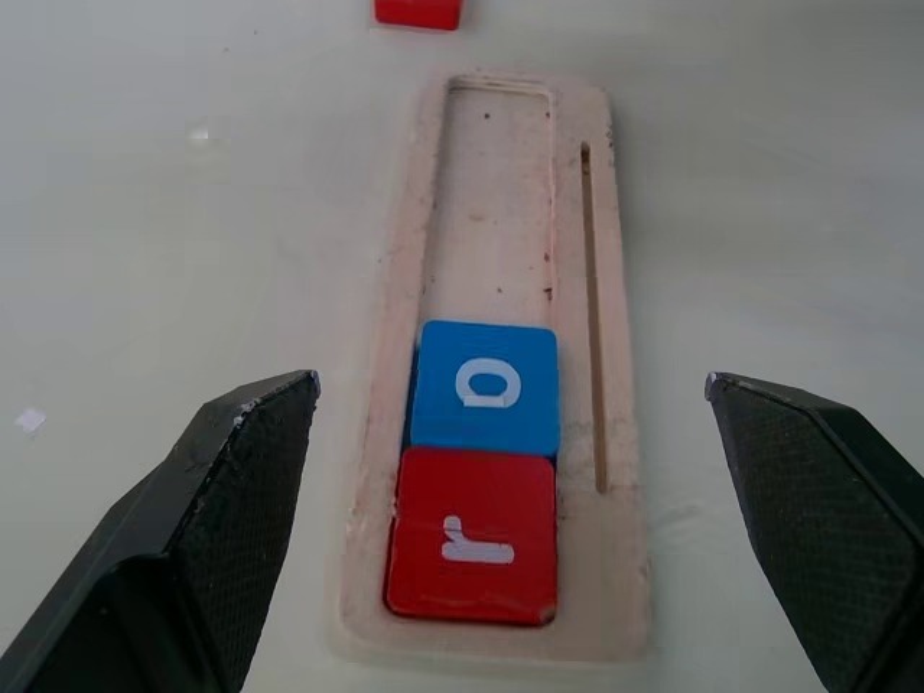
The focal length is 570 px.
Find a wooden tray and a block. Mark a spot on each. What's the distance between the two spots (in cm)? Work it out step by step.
Wooden tray: pixel (508, 220), depth ≈ 15.4 cm
Block: pixel (485, 393), depth ≈ 12.1 cm
Difference in the image plane ≈ 4.5 cm
Depth difference = 15.4 − 12.1 = 3.3 cm
Straight-line distance = √(difference in the image plane² + depth difference²) = √(4.5² + 3.3²) = 5.6 cm
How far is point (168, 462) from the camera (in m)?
0.066
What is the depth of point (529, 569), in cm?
10.4
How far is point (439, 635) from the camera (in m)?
0.102
